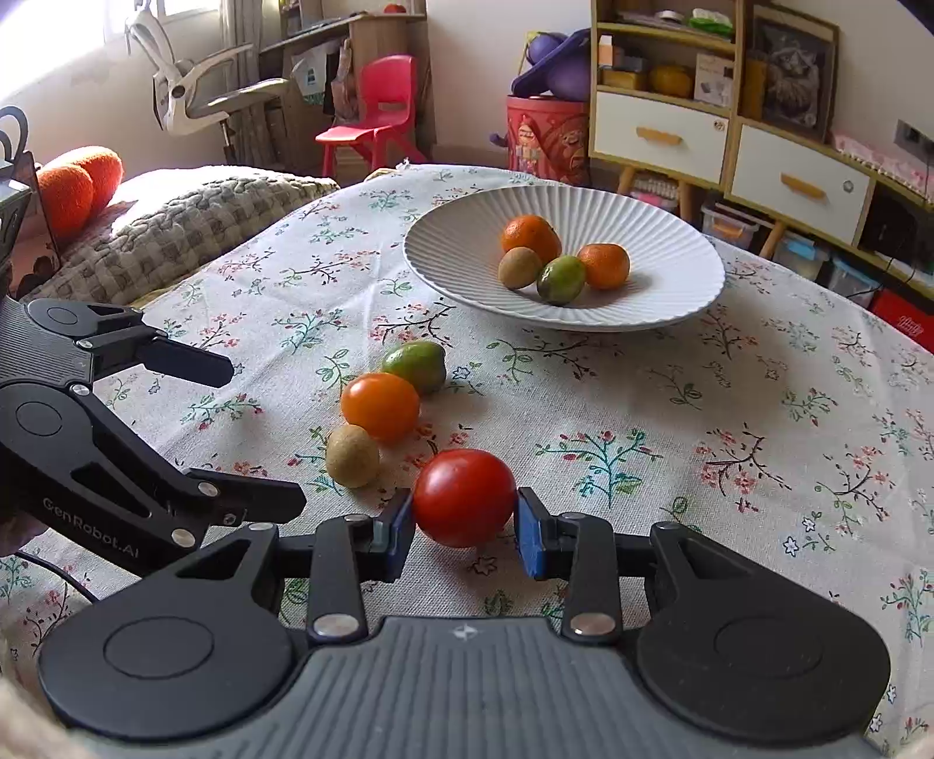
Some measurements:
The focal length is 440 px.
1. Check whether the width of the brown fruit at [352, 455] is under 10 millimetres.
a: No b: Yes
a: No
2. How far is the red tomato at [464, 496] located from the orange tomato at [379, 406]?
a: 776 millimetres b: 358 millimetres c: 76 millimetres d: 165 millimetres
c: 76 millimetres
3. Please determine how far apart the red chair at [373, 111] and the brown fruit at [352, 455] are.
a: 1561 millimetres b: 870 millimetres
a: 1561 millimetres
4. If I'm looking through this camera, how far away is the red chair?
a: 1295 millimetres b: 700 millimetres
a: 1295 millimetres
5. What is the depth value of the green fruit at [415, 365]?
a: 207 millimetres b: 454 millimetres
a: 207 millimetres
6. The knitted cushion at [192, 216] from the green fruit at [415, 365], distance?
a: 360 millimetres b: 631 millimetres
a: 360 millimetres
